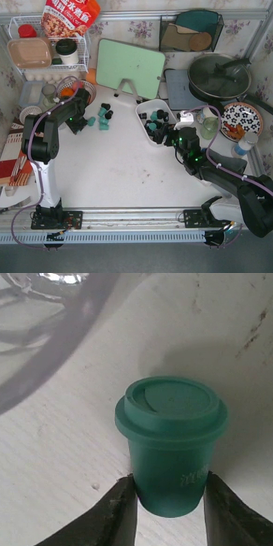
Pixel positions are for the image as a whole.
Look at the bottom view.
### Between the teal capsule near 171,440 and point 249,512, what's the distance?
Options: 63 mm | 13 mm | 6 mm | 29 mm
29 mm

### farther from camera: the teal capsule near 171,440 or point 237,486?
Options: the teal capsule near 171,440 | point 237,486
point 237,486

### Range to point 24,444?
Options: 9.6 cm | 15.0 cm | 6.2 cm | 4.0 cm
15.0 cm

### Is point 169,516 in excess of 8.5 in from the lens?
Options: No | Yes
No

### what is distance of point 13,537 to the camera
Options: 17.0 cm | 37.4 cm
17.0 cm

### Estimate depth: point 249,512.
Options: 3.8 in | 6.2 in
3.8 in

